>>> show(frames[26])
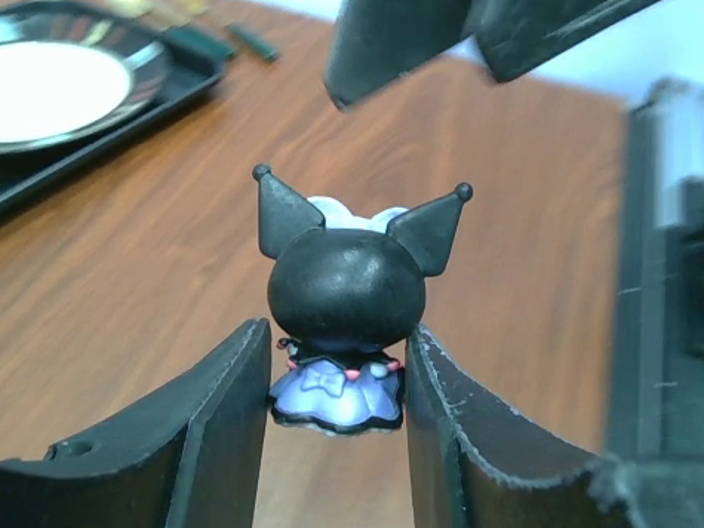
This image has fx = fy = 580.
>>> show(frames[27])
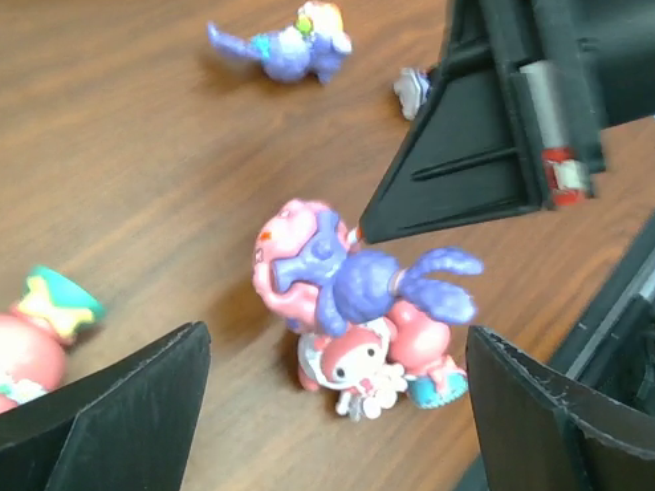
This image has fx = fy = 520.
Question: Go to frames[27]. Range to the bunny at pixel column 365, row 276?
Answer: It's about 215 mm away.

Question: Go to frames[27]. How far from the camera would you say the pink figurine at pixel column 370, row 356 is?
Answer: Its depth is about 276 mm.

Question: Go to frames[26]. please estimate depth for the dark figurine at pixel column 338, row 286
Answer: 124 mm, roughly.

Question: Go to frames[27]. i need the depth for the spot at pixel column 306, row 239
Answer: It's roughly 225 mm from the lens.

